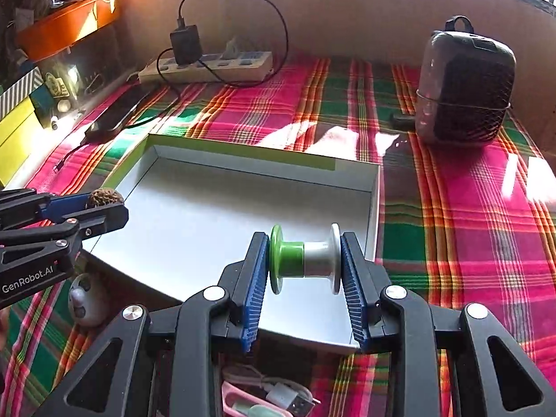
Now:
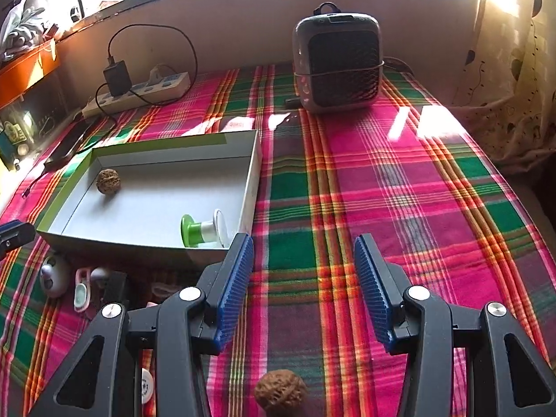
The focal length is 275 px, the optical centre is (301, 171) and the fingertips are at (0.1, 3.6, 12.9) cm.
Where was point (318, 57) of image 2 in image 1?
[453, 83]
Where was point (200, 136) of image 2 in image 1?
[299, 153]
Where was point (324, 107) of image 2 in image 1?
[441, 140]
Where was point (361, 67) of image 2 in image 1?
[491, 106]
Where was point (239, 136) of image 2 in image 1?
[354, 166]
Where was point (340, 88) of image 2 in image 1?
[464, 124]
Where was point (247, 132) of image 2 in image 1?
[366, 162]
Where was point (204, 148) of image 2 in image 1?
[303, 168]
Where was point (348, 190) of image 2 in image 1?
[466, 260]
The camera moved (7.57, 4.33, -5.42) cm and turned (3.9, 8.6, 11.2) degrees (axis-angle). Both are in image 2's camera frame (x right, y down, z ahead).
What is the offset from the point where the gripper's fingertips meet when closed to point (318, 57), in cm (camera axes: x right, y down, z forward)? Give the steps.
Match in image 1: (453, 83)
Lens distortion: too large to triangulate
Estimated depth ≈ 31.1 cm
Right of the camera ≈ 2.1 cm
Down from the camera ≈ -13.8 cm
Offset = (right, down, depth) - fingertips = (2.1, -13.8, 31.1) - (0.1, 3.6, 12.9) = (2.0, -17.4, 18.2) cm
Would closing now pinch that exact spot? no
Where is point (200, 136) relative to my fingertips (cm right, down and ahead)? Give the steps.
Match in image 1: (299, 153)
Lens distortion: too large to triangulate
Estimated depth ≈ 28.6 cm
Right of the camera ≈ -11.1 cm
Down from the camera ≈ -3.8 cm
Offset = (right, down, depth) - fingertips = (-11.1, -3.8, 28.6) - (0.1, 3.6, 12.9) = (-11.2, -7.4, 15.7) cm
Would closing now pinch that exact spot? no
